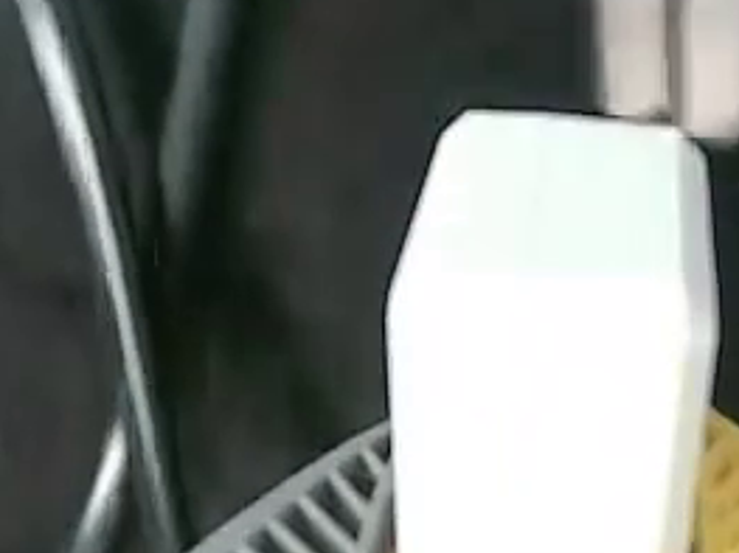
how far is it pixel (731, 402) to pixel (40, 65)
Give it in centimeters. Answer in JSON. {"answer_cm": 7.7}
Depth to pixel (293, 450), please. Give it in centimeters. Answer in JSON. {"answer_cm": 14.5}
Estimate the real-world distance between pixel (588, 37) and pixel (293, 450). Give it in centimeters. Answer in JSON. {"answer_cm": 5.7}
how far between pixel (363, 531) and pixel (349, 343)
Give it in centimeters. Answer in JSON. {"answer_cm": 3.4}
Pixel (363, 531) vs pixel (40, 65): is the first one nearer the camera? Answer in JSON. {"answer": true}
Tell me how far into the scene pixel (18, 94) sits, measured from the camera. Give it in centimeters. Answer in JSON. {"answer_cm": 13.6}
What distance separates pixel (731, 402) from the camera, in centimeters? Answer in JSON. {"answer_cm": 13.2}
